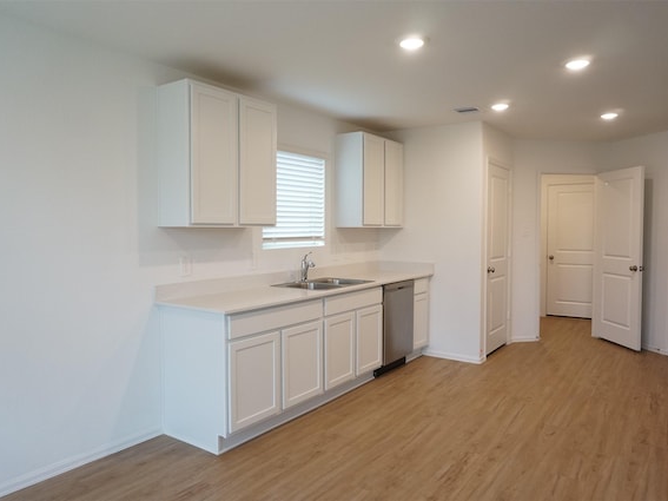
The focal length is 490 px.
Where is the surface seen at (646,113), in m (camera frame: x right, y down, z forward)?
(2.85, -1.25, 4.48)

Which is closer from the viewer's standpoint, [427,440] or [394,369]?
[427,440]

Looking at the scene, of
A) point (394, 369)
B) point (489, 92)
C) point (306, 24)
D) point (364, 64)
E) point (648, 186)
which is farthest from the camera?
point (648, 186)

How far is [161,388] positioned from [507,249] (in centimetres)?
406

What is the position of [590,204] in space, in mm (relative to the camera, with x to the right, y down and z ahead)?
(3798, -680, 7252)

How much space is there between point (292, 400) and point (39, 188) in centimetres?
201

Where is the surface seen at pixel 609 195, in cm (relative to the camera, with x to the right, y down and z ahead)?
(323, -65, 574)

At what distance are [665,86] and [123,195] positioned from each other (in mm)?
3902

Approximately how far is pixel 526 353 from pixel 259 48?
4214 millimetres

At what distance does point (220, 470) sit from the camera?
8.95 feet

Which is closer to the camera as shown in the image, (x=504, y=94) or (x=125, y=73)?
(x=125, y=73)

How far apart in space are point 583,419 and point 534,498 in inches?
50.5

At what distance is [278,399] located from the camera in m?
3.20

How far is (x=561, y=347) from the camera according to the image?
5606 millimetres

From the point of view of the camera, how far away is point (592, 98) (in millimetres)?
3954

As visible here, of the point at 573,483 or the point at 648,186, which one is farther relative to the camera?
the point at 648,186

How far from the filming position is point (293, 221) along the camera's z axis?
428cm

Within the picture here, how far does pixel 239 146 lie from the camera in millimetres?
3269

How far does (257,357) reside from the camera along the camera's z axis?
3033 mm

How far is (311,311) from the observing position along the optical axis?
3.46 metres

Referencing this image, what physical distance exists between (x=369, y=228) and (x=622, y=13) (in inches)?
116

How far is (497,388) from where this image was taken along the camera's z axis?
415cm

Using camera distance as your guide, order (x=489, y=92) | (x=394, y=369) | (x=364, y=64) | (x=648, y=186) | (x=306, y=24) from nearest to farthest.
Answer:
(x=306, y=24) < (x=364, y=64) < (x=489, y=92) < (x=394, y=369) < (x=648, y=186)
